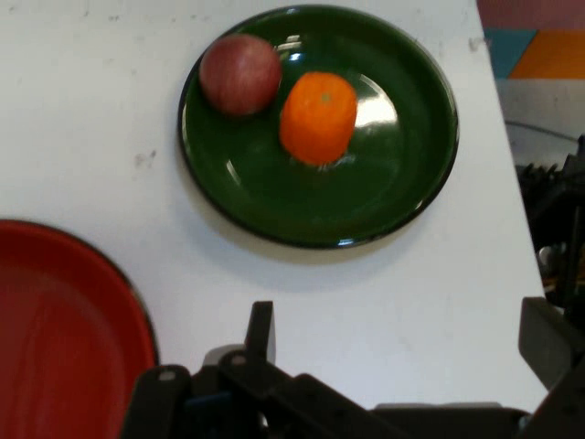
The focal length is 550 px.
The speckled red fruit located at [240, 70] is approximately 2.6 inches in width.
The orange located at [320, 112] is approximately 2.3 inches in width.
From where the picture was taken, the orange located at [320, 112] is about 16.8 inches away.
